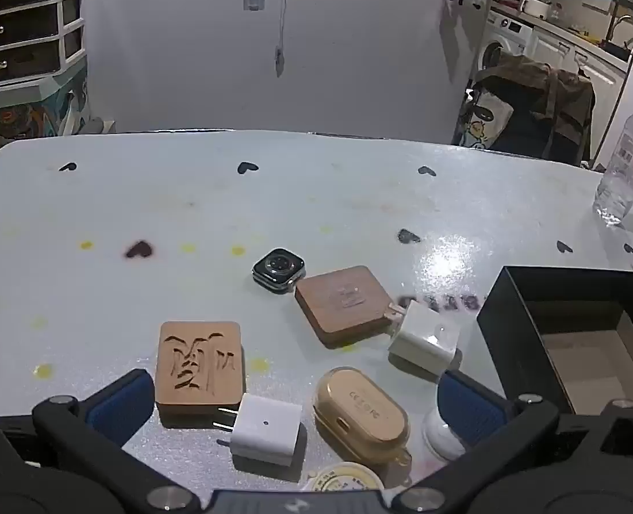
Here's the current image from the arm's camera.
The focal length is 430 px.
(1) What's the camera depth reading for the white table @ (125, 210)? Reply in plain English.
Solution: As far as I can tell, the white table @ (125, 210) is 18.1 inches from the camera.
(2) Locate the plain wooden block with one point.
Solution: (342, 303)
